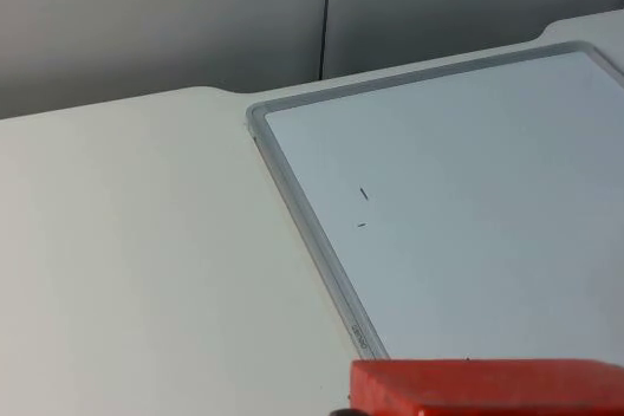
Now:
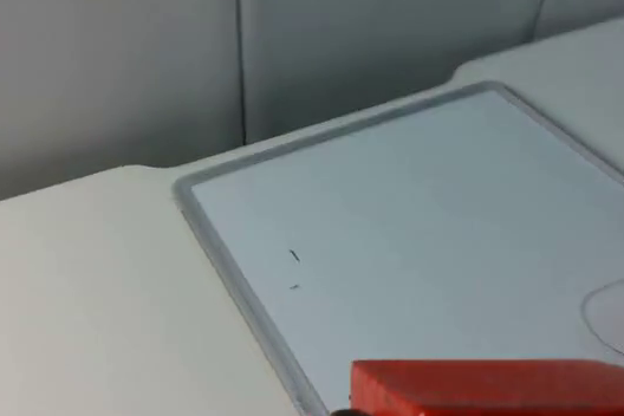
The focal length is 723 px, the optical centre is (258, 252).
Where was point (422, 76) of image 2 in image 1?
[510, 30]
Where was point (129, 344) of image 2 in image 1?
[193, 259]
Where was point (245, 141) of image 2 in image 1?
[321, 75]
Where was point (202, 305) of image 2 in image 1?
[267, 231]
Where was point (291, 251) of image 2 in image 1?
[361, 189]
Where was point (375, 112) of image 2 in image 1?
[459, 61]
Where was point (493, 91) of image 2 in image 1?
[583, 52]
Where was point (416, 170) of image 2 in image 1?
[495, 123]
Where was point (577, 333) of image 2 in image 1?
out of view
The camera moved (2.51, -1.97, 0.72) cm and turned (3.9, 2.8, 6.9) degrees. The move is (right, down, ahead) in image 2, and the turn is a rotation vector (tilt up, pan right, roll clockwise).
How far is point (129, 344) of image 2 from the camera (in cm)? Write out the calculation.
In image 1: (193, 259)
Lens distortion: small
Corrected for the turn = (193, 259) rotated by (-3.9, -2.8, -6.9) degrees = (161, 318)
Shift in x = 161 - 129 = 32 px
Pixels from centre = 161 - 258 = -97 px
Depth = (focal length * move right - pixels from centre * move ahead) / shift = (723 * 2.51 - (-97) * 0.72) / 32 = (1814.73 - (-69.84)) / 32 = 1884.57 / 32 = 58.9 cm
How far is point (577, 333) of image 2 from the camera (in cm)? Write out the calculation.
In image 1: out of view, so can't triangulate
Depth ≈ 57.4 cm
